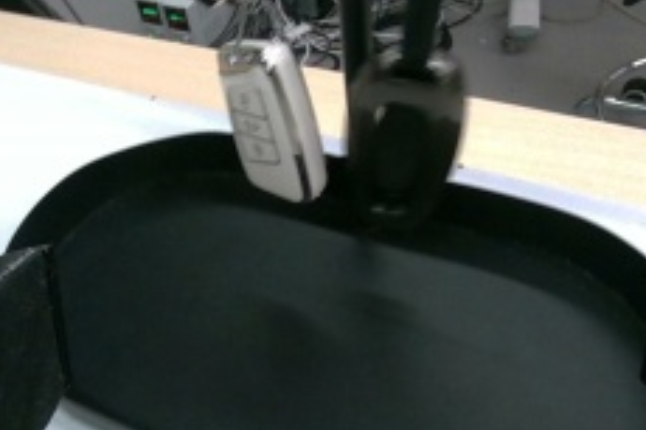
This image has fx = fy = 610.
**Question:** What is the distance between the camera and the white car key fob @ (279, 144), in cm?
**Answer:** Depth: 22 cm.

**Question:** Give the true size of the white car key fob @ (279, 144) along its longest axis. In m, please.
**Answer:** About 0.06 m, I think.

